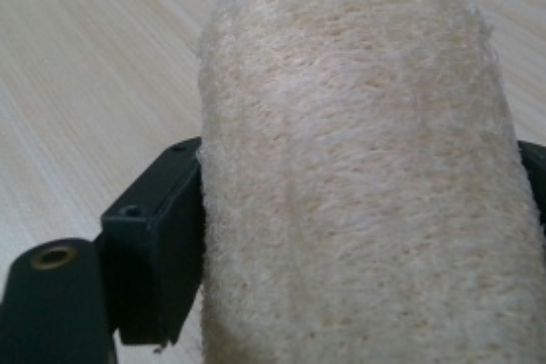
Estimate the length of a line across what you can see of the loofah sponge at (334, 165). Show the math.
Actual size: about 5.7 cm
Endpoints: (202, 168), (520, 163)
Size in the image = sqrt((520 - 202)^2 + (168 - 163)^2) = 318 px
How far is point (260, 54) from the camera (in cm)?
7.5
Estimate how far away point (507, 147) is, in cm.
7.6
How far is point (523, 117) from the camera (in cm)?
18.6
